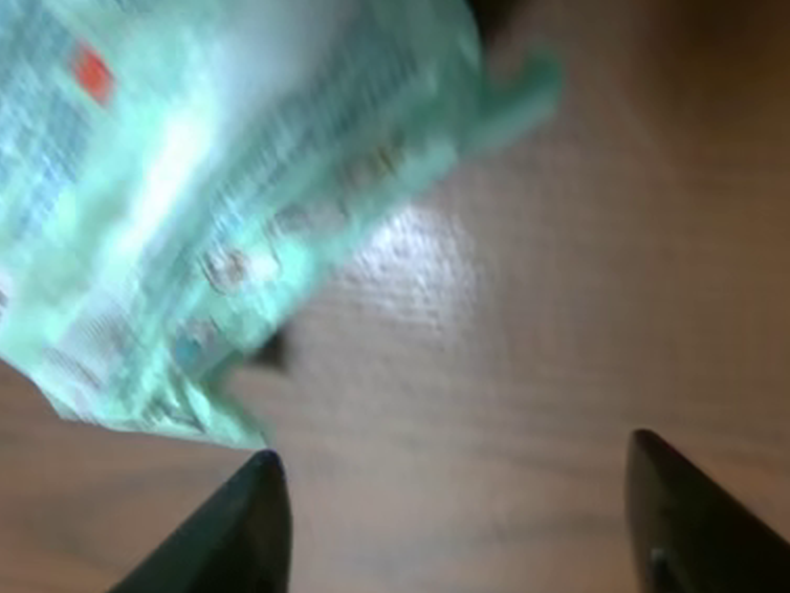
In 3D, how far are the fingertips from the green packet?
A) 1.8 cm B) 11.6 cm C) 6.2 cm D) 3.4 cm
C)
